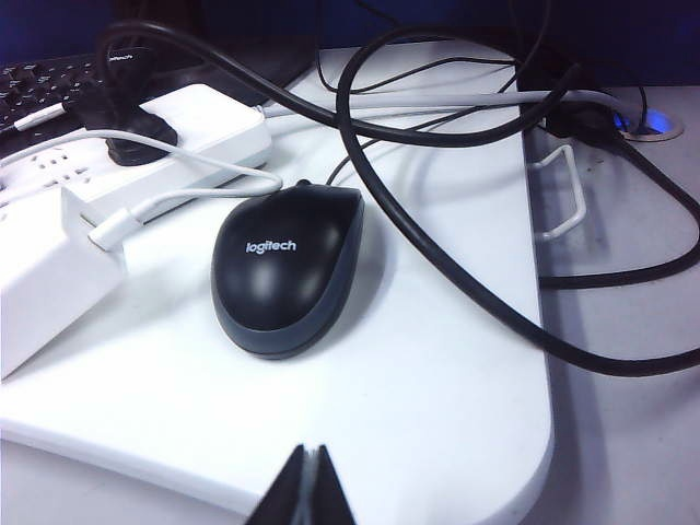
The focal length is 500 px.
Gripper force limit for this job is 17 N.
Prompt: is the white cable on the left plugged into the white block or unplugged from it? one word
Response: Plugged

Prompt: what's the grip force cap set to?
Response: 17 N

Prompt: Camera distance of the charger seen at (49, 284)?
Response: About 18.7 centimeters.

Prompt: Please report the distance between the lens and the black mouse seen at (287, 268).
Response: About 18.7 centimeters.

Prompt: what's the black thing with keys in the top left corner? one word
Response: Keyboard

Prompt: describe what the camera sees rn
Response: A black Logitech mouse sits on a white board among black and white cables, with a white power strip and white adapter on the left and part of a keyboard behind.

